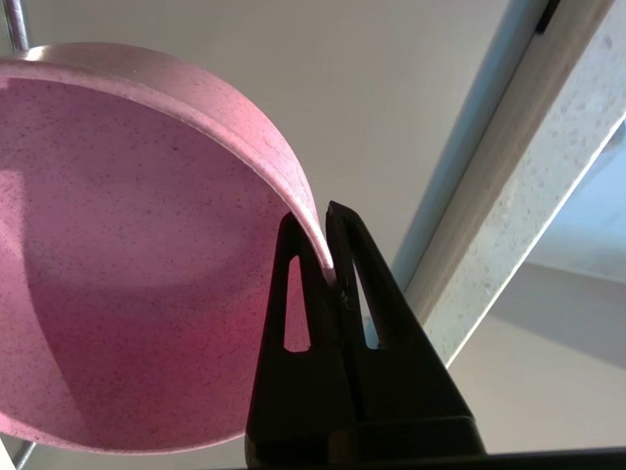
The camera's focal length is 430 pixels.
Prompt: How far is the spot at <554, 179> from where the picture was taken?
Response: 9.7 inches

Prompt: is the spot at <87, 222> closer than 5 inches to the camera
(yes/no)
Response: No

Prompt: Tell me if the spot at <527, 33> is farther away than the spot at <373, 160>. (yes/no)
Response: No

Prompt: nearer the camera? the spot at <425, 184> or the spot at <572, 156>
Response: The spot at <572, 156>

Prompt: Work out how far the spot at <528, 39> is from the camera's viewpoint.
Response: 9.3 inches

Prompt: Quick check: how far is the spot at <527, 33> from the spot at <87, 222>?
Response: 9.5 inches

